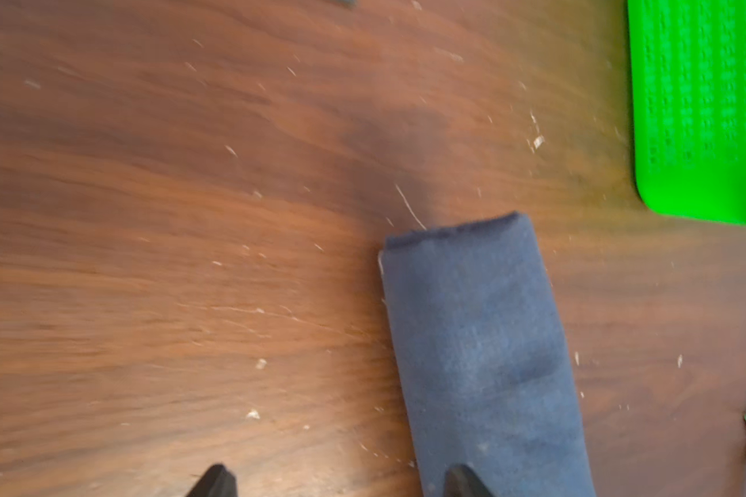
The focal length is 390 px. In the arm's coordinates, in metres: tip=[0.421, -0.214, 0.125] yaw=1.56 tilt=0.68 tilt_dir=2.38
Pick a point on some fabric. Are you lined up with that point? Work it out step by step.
Fabric: at (478, 334)
Going straight down, the gripper lands at: (232, 353)
Gap right in the picture ≈ 0.087 m
Gap up in the picture ≈ 0.012 m
Picture right, in the arm's axes = (cos(yaw), sin(yaw)) = (cos(1.56), sin(1.56)) = (0.011, 1.000)
Picture up, in the arm's axes = (-sin(yaw), cos(yaw)) = (-1.000, 0.011)
Move = gap right × picture right + gap up × picture up = 0.087 × (0.011, 1.000) + 0.012 × (-1.000, 0.011) = (-0.011, 0.087) m
New position = tip + move = (0.421, -0.214) + (-0.011, 0.087) = (0.410, -0.127) m
Distance to move = √((-0.011)² + 0.087²) = 0.088 m
Lined up (within 0.02 m)? 0.088 ≥ 0.02, so no
